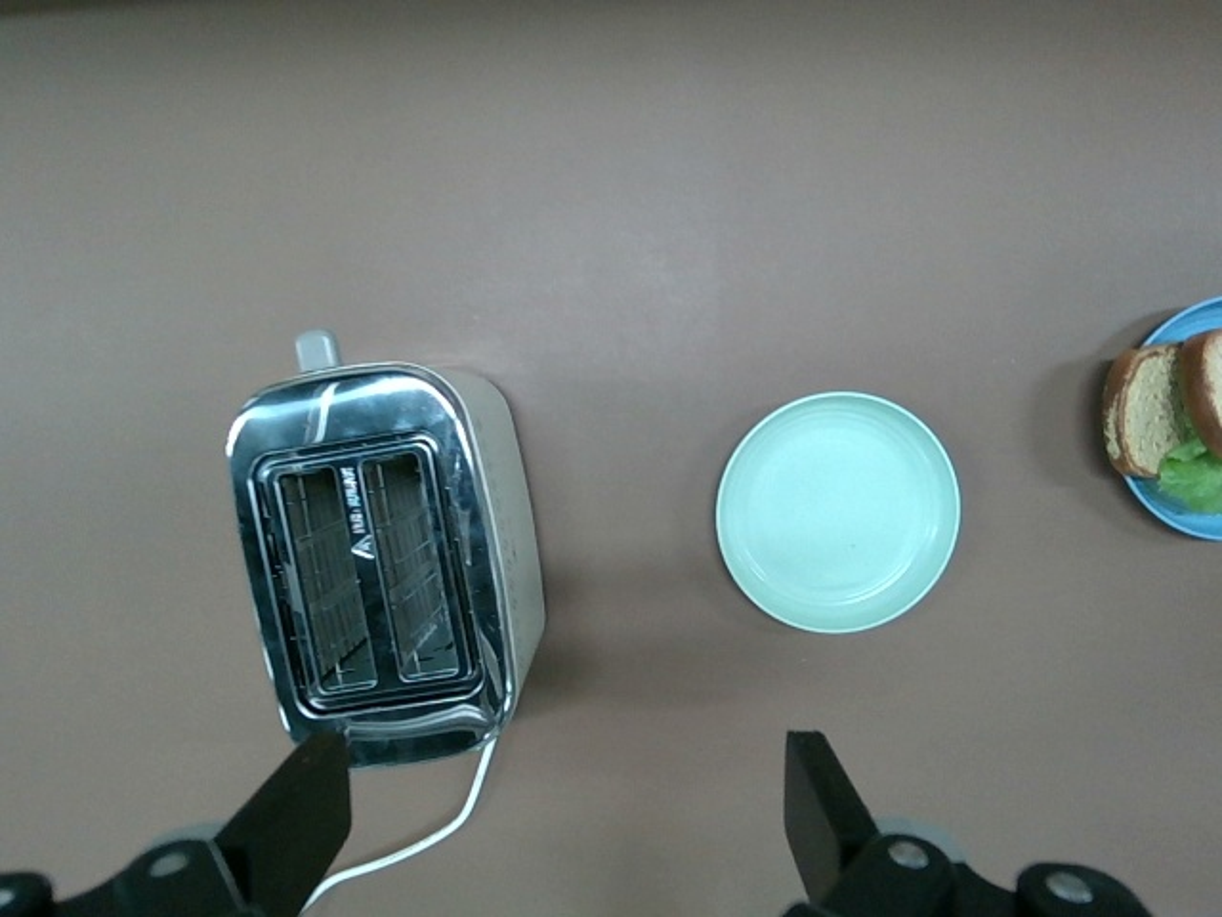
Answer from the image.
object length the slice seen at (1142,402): 0.100 meters
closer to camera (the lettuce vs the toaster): The toaster
